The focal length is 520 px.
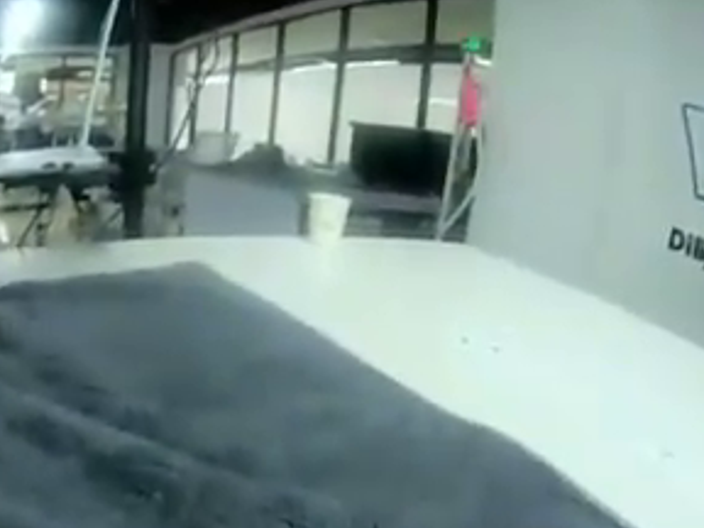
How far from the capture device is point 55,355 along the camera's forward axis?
319 mm

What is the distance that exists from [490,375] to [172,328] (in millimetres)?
277

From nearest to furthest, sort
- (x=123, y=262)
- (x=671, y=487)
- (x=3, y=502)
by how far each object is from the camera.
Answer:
(x=3, y=502), (x=671, y=487), (x=123, y=262)

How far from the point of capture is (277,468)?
0.793 ft

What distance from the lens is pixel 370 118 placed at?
14.944 feet

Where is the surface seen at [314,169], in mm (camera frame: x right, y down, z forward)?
(-205, -559, 3048)

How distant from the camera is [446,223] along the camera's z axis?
2989mm

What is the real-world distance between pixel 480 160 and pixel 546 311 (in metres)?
2.312

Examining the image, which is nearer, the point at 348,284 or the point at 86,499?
the point at 86,499

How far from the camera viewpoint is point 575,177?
8.493 feet

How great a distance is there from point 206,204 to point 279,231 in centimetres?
66.1

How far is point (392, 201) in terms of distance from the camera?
2.775 m

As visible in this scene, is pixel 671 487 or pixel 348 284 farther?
pixel 348 284

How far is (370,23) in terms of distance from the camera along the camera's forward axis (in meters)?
4.438

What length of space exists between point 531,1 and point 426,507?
3.066 meters

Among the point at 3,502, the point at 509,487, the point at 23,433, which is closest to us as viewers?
the point at 3,502

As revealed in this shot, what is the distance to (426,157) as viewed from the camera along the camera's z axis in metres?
3.857

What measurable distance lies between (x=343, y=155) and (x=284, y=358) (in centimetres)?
461.3

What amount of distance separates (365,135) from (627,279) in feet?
8.341

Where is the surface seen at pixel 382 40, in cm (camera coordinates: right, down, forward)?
(36.0, -201.2, 436.2)

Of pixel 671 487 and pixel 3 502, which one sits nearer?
pixel 3 502

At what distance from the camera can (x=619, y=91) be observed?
93.75 inches

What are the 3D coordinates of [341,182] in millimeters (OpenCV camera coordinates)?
(-46, -435, 2746)
